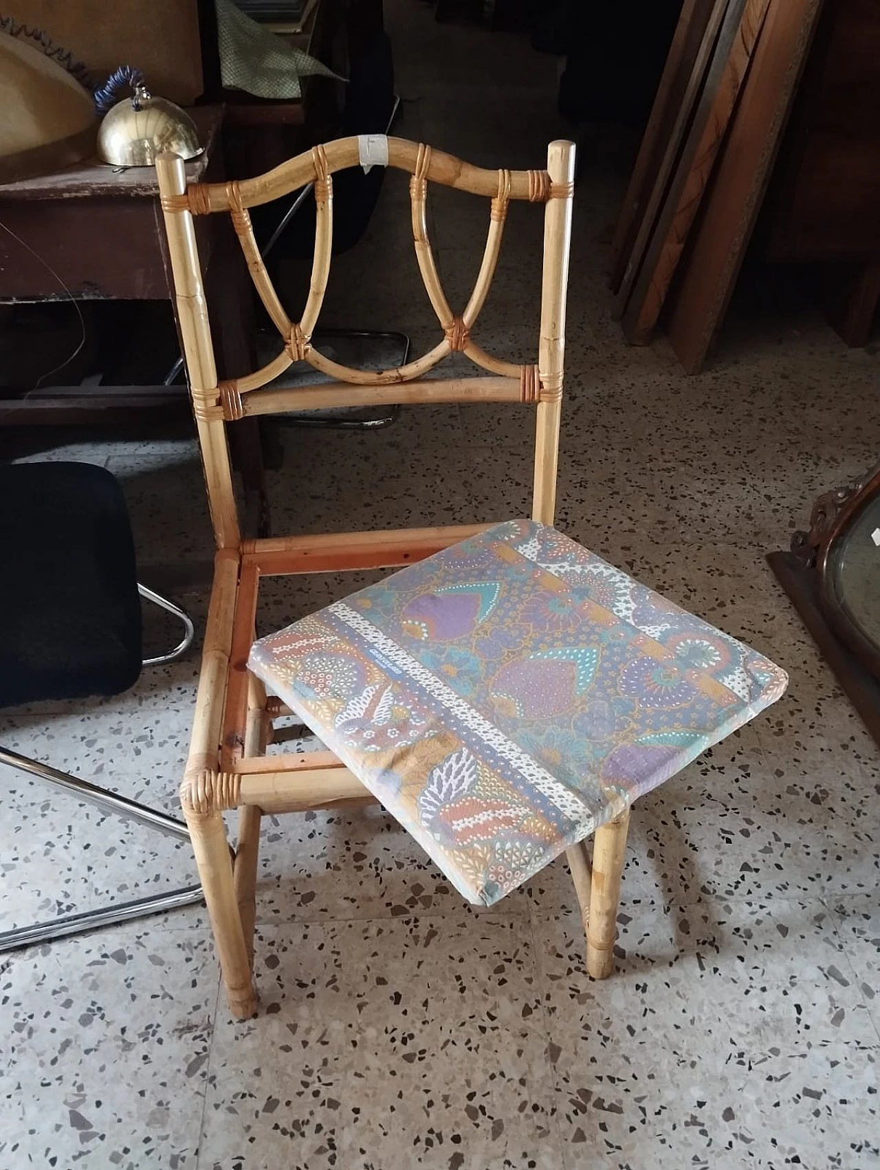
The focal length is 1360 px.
depth at the patterned seat cushion at column 511, row 697 ... 137 cm
spatial distance the bamboo chair at column 241, row 559 to the patterned seat cushion at column 511, row 697 ... 41 cm
Euclidean distance the chair backrest at column 301, row 331 to point column 84, row 56 ... 66 cm
point column 34, row 738/the chair backrest at column 301, row 331 closer to camera ... the chair backrest at column 301, row 331
lens-to-bamboo chair distance ... 160 cm
